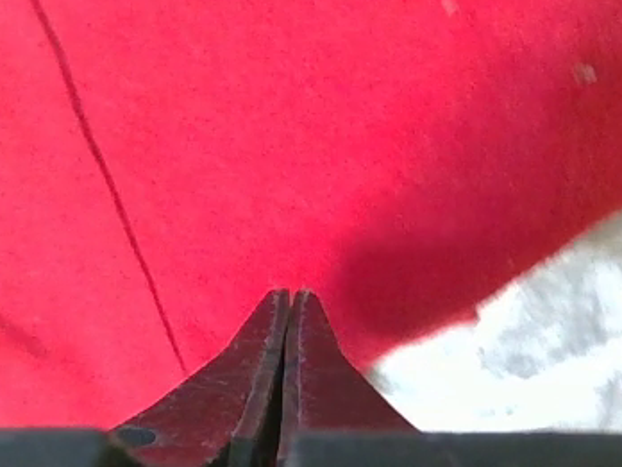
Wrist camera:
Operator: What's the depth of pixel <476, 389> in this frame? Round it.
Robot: 19 cm
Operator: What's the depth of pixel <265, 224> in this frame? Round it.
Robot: 18 cm
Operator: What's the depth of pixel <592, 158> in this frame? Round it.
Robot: 16 cm
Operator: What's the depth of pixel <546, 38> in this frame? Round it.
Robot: 15 cm
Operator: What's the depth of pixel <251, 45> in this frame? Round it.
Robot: 17 cm
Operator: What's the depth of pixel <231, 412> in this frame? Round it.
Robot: 8 cm
